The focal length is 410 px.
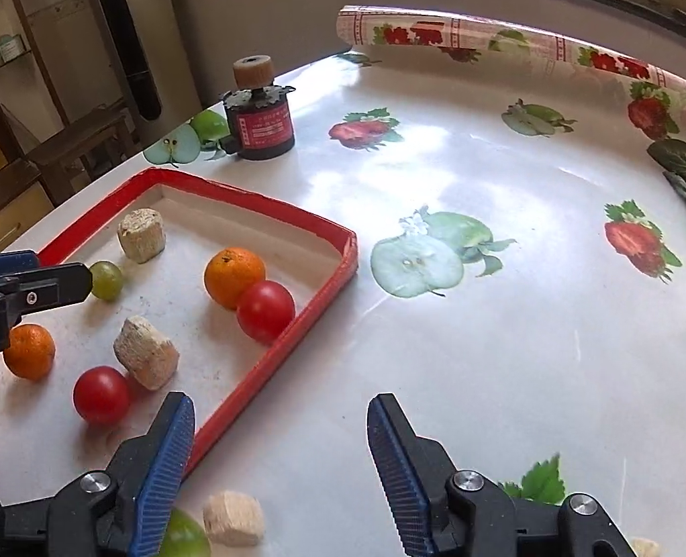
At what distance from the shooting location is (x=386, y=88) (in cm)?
45.5

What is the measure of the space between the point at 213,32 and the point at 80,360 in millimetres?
1921

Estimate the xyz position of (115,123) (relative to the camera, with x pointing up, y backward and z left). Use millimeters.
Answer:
(586, -1269, 810)

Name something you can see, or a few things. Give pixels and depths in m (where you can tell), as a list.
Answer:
- tomato (266, 311): 0.203 m
- green fruit (107, 280): 0.236 m
- orange (234, 277): 0.220 m
- black motor-like cylinder (259, 119): 0.330 m
- red-rimmed tray (315, 297)

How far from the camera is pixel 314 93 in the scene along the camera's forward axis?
456 mm

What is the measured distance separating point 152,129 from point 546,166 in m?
1.898

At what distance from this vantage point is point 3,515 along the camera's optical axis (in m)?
0.051

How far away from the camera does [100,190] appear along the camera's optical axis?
0.315 meters

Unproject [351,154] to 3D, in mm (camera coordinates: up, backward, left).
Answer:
(109, -353, -9)

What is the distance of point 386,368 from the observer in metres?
0.208

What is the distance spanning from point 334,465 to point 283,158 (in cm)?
27.0

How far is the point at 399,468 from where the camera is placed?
8.8 centimetres

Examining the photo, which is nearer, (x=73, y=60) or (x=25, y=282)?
(x=25, y=282)

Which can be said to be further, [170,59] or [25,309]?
[170,59]

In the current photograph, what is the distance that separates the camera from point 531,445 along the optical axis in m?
0.173

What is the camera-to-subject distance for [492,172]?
323mm

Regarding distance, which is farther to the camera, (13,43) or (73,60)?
(73,60)

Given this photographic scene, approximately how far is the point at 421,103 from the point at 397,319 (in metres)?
0.293
